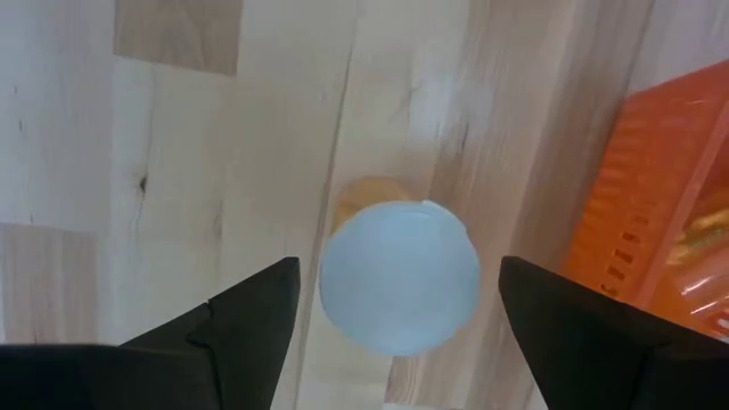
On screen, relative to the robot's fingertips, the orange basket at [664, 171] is higher.
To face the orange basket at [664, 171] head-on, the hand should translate 9.0 centimetres right and 2.4 centimetres up.
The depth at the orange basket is 12.3 centimetres.
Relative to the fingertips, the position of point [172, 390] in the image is lower.
